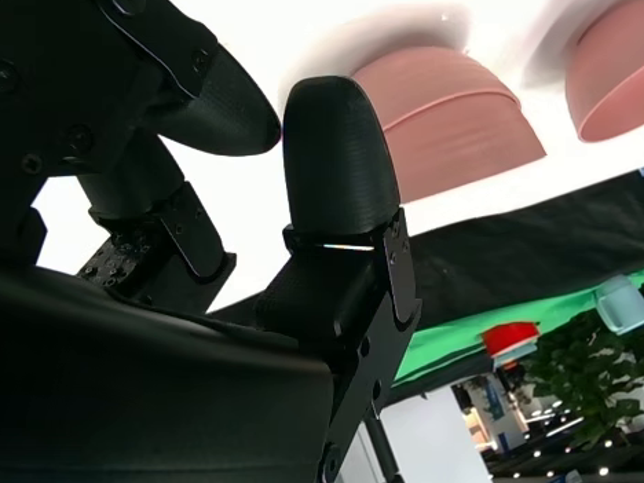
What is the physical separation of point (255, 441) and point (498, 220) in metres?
0.917

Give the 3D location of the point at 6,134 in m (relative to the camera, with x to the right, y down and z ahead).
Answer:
(-0.038, -0.013, 0.067)

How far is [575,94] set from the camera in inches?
14.27

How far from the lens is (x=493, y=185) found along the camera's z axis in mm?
605

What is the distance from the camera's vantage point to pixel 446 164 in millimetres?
283

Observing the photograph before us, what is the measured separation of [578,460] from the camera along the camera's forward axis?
16.405 feet

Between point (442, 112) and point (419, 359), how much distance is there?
30.48 inches

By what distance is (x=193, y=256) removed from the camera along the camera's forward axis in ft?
0.412

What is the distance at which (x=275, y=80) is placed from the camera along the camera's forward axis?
0.296 metres

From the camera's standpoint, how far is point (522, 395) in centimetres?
450.1

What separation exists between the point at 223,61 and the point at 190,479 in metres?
0.067

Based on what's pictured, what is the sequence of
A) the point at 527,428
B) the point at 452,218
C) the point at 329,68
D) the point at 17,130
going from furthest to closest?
the point at 527,428
the point at 452,218
the point at 329,68
the point at 17,130

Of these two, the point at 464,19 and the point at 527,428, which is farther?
the point at 527,428

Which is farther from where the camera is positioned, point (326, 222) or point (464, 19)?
point (464, 19)

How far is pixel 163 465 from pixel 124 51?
57 millimetres

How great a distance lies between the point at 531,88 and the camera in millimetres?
426

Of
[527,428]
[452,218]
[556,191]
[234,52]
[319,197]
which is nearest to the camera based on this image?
[319,197]

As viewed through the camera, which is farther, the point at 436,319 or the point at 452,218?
the point at 436,319

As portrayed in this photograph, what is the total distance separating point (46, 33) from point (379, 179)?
0.223ft

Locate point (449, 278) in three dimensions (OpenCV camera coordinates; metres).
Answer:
(0.209, 0.061, 0.886)

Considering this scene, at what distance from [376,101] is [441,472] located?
5.872 feet

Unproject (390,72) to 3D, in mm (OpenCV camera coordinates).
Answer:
(38, -94, 297)

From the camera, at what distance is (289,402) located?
0.083m
